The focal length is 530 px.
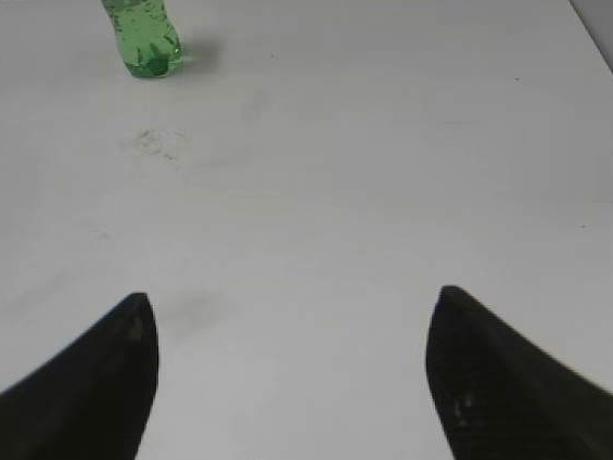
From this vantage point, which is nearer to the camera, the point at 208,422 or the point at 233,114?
the point at 208,422

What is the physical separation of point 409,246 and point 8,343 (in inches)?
11.64

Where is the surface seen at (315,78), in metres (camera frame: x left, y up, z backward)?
(-0.008, 0.148, -0.519)

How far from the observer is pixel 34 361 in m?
0.366

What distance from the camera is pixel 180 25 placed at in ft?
1.905

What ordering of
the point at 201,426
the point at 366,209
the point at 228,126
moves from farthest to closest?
1. the point at 228,126
2. the point at 366,209
3. the point at 201,426

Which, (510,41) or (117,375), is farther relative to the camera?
(510,41)

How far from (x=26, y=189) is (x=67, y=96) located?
11.8 centimetres

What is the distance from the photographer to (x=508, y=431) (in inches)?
3.41

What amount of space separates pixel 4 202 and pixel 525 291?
0.419m

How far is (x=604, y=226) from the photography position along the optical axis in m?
0.405

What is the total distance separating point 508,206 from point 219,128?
0.257m

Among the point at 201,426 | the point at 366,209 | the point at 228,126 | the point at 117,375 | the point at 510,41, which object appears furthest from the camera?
the point at 510,41

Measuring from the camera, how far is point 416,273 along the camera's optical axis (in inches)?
15.36

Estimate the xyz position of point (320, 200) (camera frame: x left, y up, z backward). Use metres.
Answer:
(-0.011, 0.024, -0.433)

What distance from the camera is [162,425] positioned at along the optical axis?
1.106 feet

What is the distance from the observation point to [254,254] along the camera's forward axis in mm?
406

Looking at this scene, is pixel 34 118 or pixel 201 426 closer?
pixel 201 426

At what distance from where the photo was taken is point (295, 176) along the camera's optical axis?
1.474 feet

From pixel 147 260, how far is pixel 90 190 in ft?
0.310

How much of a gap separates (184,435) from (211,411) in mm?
20

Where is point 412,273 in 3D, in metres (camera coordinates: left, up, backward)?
(-0.078, -0.032, -0.390)

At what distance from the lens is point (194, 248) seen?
1.352 ft
